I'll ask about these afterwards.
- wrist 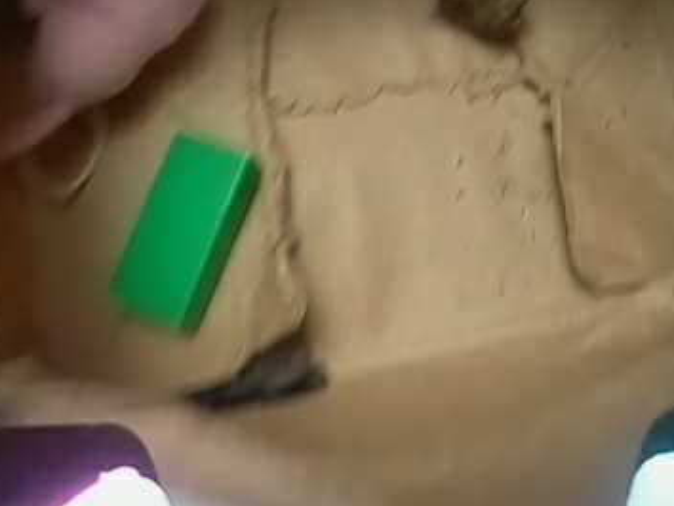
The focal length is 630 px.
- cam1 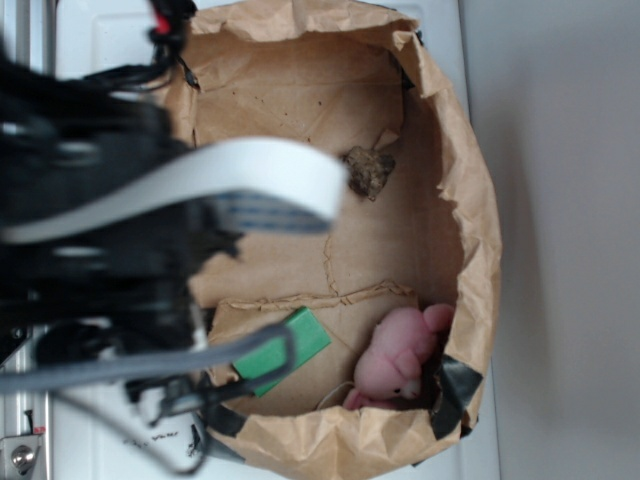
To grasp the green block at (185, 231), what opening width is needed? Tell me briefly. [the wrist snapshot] Around 0.033 m, I'd say.
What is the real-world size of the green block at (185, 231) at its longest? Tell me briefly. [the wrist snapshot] 0.068 m or so.
